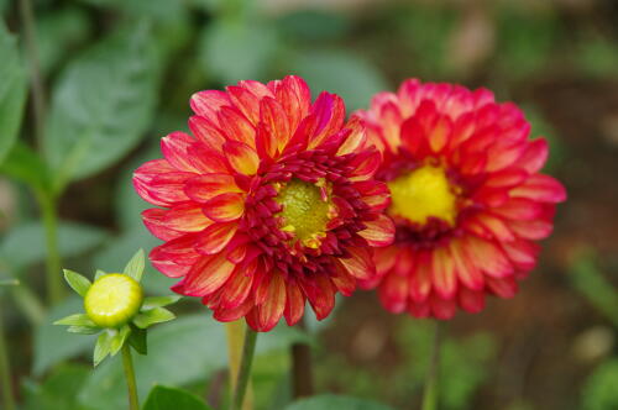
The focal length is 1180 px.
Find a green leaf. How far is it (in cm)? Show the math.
Position in the image: (101, 105)
Edges: (55, 188), (146, 26)
Apparent span = √((146 − 55)² + (188 − 26)²) = 186 px
Real span ≈ 8.8 cm
Distance from the camera = focal length × real span ÷ apparent span = 1180 × 8.8 ÷ 186 = 55.8 cm
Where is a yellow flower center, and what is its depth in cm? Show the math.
Position in the image: (423, 195)
Edges: (391, 192), (456, 199)
Apparent span = √((456 − 391)² + (199 − 192)²) = 65 px
Real span ≈ 2.5 cm
Distance from the camera = focal length × real span ÷ apparent span = 1180 × 2.5 ÷ 65 = 45.4 cm
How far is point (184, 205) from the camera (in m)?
0.370
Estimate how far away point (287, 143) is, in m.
0.375
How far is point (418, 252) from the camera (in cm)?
44.6
